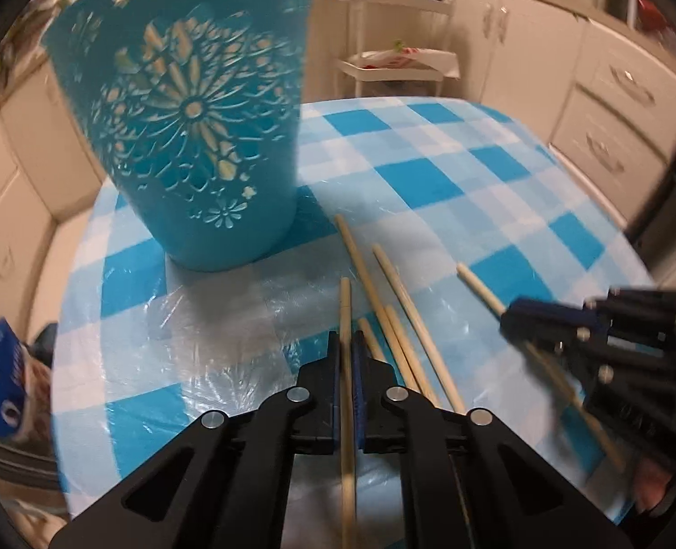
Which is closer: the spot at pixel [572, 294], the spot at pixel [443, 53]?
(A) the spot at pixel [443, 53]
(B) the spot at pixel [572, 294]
B
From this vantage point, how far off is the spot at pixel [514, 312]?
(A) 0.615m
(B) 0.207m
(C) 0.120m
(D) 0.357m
C
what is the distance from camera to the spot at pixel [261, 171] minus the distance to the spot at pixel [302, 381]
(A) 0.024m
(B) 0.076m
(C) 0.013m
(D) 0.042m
A
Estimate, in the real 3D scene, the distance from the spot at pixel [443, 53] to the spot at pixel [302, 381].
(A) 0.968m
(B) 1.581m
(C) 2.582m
A
